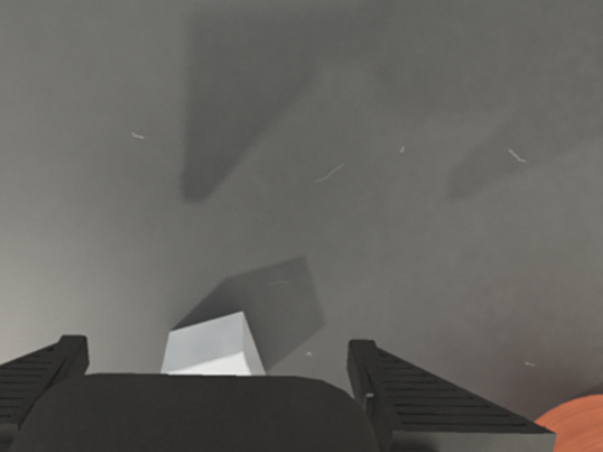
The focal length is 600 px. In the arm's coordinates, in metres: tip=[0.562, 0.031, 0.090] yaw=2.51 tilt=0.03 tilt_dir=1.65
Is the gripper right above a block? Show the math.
Block: pixel (213, 349)
Going straight down, the gripper lands at: (222, 284)
Offset right in the image ~ -0.003 m
Offset up in the image ~ -0.013 m
Image right, in the arm's axes = (cos(yaw), sin(yaw)) = (cos(2.51), sin(2.51)) = (-0.807, 0.590)
Image up, in the arm's axes = (-sin(yaw), cos(yaw)) = (-0.590, -0.807)
Move = offset right * image right + offset up * image up = -0.003 * (-0.807, 0.590) + (-0.013) * (-0.590, -0.807) = (0.010, 0.009) m
Target = tip + move = (0.562, 0.031) + (0.010, 0.009) = (0.572, 0.040) m
Length of the move = sqrt(0.010**2 + 0.009**2) = 0.013 m
Lined up (within 0.02 m)? 0.013 < 0.02, so yes
